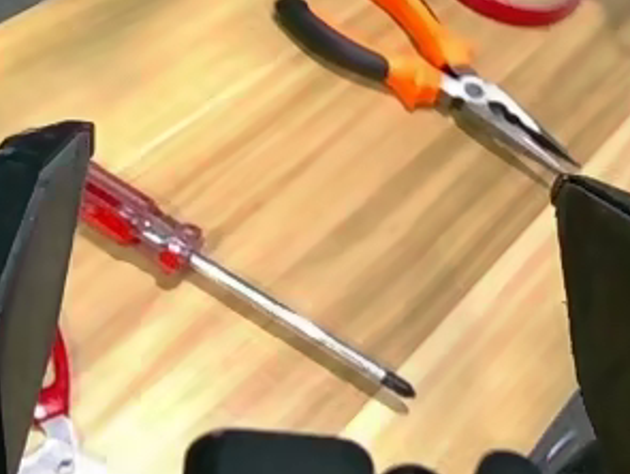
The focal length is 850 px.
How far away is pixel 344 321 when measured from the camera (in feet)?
1.092

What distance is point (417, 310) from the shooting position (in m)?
0.338

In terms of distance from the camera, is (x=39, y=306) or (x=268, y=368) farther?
(x=268, y=368)

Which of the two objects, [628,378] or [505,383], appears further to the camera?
[505,383]

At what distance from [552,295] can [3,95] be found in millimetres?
253

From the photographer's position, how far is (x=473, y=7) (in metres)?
0.436

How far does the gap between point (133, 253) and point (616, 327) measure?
257 millimetres

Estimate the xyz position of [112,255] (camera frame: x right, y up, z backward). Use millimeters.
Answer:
(-82, -7, -338)

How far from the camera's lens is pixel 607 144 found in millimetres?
395

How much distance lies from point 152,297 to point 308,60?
0.479 ft

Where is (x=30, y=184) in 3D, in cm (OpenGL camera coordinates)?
(-3.4, 0.6, -9.8)

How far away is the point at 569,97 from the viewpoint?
408 mm

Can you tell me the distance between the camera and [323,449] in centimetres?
6.7

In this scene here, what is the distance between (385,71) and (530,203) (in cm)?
9.1

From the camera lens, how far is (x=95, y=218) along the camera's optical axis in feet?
1.100

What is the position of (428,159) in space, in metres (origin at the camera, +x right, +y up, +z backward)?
(0.050, 0.035, -0.379)

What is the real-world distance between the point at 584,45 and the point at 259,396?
0.250m

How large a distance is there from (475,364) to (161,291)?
123 millimetres

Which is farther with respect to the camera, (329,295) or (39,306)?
(329,295)

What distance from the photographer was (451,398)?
32.0 cm

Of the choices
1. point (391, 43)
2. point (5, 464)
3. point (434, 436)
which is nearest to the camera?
point (5, 464)

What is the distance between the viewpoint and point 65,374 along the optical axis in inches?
11.98

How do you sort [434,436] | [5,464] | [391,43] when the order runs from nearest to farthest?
[5,464], [434,436], [391,43]
